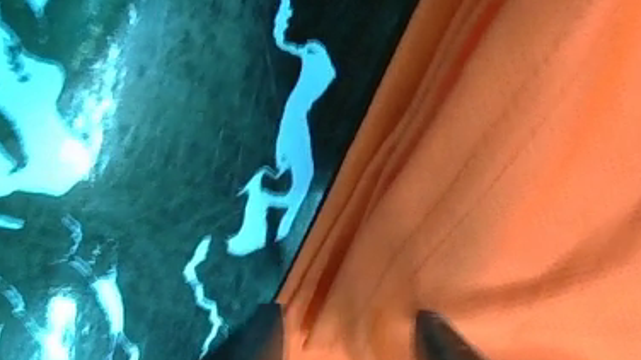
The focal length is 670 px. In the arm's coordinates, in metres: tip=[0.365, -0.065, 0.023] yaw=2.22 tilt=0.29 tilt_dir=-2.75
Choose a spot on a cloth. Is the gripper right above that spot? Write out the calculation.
Cloth: pixel (621, 162)
Where the gripper would land: (347, 314)
Gap right in the picture: about 0.056 m
Gap up in the picture: about 0.036 m
Picture right, in the arm's axes = (cos(yaw), sin(yaw)) = (cos(2.22), sin(2.22)) = (-0.605, 0.797)
Picture up, in the arm's axes = (-sin(yaw), cos(yaw)) = (-0.797, -0.605)
Move = gap right * picture right + gap up * picture up = 0.056 * (-0.605, 0.797) + 0.036 * (-0.797, -0.605) = (-0.063, 0.023) m
Target = tip + move = (0.365, -0.065) + (-0.063, 0.023) = (0.302, -0.042) m
Distance to move = sqrt((-0.063)^2 + 0.023^2) = 0.067 m
Lined up (within 0.02 m)? 0.067 >= 0.02, so no
